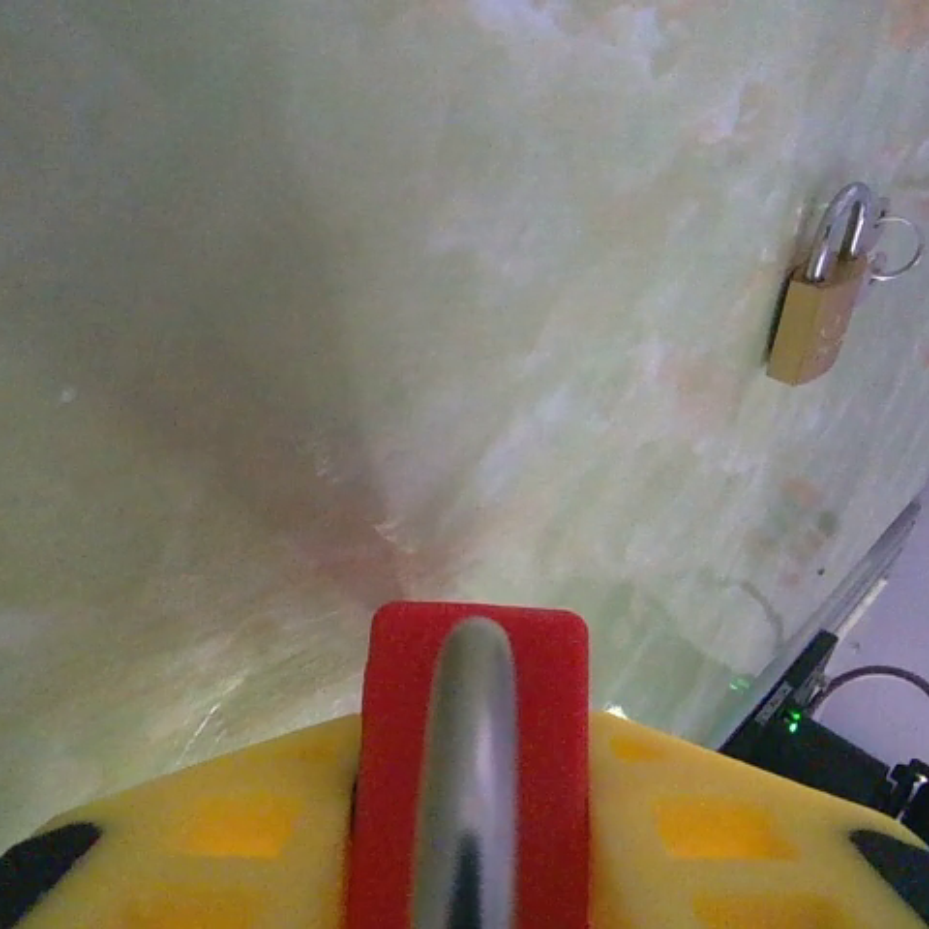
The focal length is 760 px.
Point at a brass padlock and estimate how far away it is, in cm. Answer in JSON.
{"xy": [823, 289], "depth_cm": 15.9}
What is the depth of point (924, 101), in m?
0.184
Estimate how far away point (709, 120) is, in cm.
11.3
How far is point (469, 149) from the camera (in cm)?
7.9
